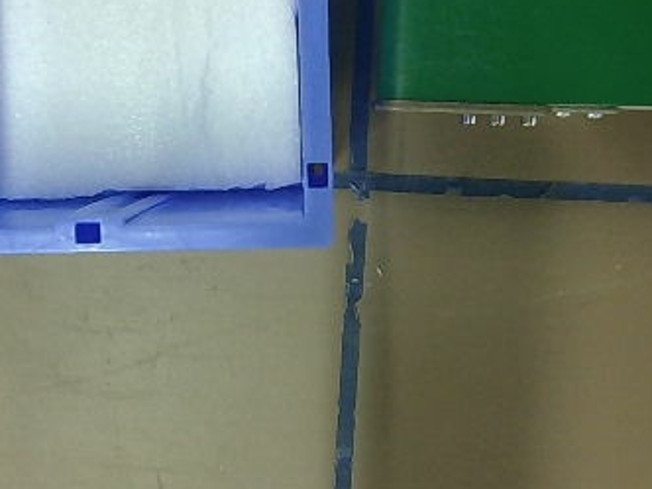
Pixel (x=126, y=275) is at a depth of 20.2 inches.
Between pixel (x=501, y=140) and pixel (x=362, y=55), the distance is 3.5 inches.
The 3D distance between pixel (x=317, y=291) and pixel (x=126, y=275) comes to 4.3 inches.
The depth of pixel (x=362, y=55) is 19.7 inches.
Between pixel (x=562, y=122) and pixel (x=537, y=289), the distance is 3.7 inches.
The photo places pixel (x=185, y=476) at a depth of 20.8 inches.
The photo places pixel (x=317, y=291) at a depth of 20.3 inches.
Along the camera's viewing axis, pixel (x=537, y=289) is 20.4 inches out.
